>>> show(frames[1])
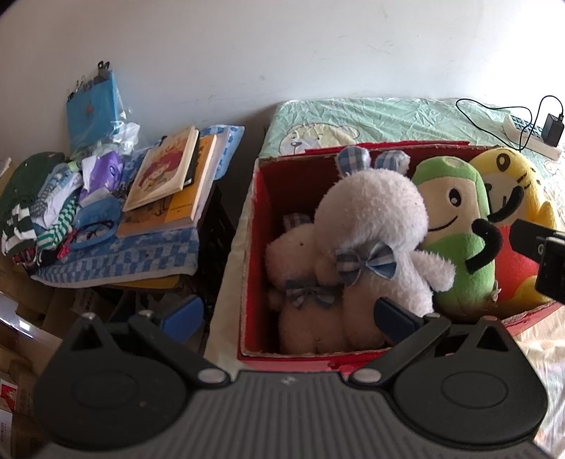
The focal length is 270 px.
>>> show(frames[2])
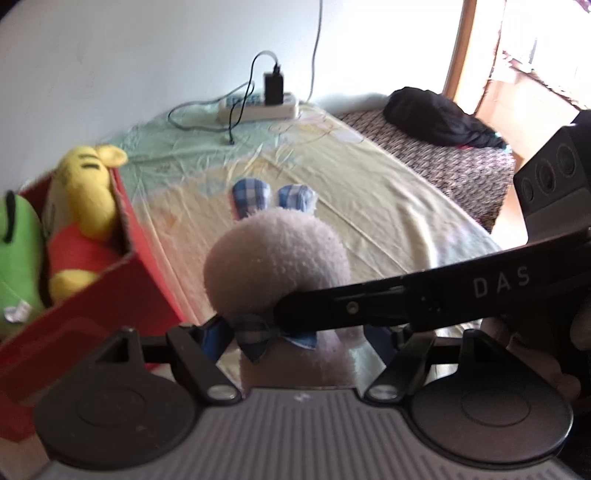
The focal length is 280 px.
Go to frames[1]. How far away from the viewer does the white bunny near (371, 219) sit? 146 mm or so.
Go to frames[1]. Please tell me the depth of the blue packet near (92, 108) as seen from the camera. 546 mm.
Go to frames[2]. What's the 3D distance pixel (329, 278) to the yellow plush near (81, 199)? Somewhere around 172 mm.
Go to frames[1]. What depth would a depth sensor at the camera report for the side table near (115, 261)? I'd estimate 406 mm.
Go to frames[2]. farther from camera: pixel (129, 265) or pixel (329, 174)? Pixel (329, 174) is the more distant one.
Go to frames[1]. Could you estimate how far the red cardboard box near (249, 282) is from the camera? About 179 mm from the camera.
